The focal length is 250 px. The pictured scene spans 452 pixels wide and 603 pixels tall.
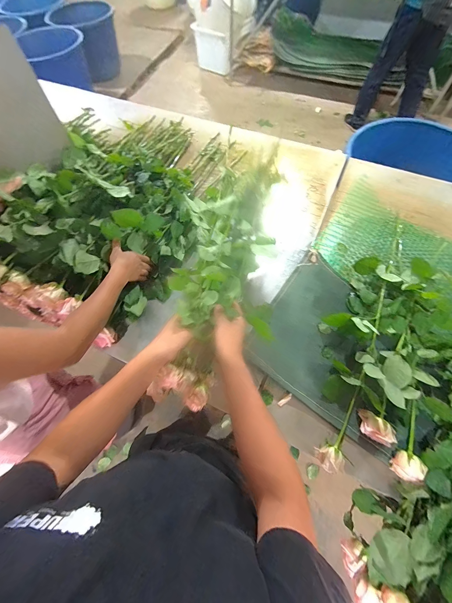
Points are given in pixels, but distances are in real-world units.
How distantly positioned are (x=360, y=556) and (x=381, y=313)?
50.0 centimetres

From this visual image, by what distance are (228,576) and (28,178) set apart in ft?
2.882

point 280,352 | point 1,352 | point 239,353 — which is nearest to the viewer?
point 1,352

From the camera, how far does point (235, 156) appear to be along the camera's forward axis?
923 millimetres

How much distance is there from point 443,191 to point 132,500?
1.161m

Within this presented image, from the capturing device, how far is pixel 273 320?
23.24 inches

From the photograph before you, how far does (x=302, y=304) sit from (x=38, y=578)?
1.873 ft

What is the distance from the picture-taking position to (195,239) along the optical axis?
755 mm

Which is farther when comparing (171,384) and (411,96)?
(411,96)

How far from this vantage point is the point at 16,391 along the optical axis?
0.427 meters

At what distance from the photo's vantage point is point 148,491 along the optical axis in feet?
0.986

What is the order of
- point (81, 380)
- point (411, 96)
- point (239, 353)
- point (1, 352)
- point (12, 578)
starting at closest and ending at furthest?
point (12, 578)
point (1, 352)
point (239, 353)
point (81, 380)
point (411, 96)

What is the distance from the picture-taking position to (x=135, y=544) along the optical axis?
22.2 cm

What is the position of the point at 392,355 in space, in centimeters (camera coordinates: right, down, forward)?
(37.9, 12.3, 56.0)

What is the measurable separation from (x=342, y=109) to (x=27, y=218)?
2.701 metres

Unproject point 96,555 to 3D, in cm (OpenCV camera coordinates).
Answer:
(-10.7, 20.9, 20.3)

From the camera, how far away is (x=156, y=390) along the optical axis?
0.519m

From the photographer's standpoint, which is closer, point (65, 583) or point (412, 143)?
point (65, 583)

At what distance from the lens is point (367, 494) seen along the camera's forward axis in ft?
1.749

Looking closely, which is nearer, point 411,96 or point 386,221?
point 386,221

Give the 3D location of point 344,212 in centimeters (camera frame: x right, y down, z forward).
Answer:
(37.2, -27.9, 77.3)

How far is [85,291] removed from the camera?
0.584 meters

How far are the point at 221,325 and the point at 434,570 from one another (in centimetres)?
51.6
